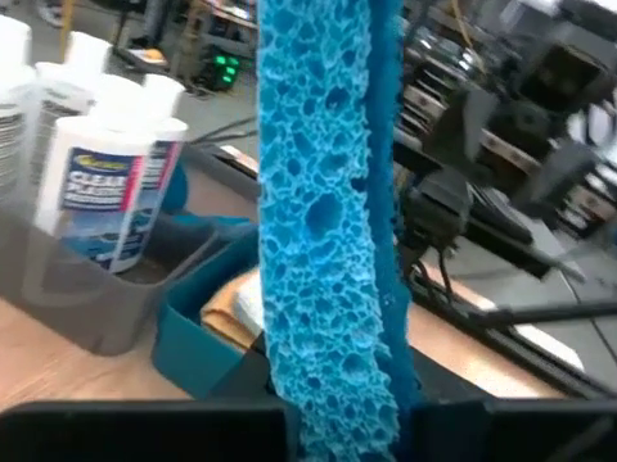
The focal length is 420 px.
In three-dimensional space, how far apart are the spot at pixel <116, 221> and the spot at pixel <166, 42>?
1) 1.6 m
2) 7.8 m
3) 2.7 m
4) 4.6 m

4

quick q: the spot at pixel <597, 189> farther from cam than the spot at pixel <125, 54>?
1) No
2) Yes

1

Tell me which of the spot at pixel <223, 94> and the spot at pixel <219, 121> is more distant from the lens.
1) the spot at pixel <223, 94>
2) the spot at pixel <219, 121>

1

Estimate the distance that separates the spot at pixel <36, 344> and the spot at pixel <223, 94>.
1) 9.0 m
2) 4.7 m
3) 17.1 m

2

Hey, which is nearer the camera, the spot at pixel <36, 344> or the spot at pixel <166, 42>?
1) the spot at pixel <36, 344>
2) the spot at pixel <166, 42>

1

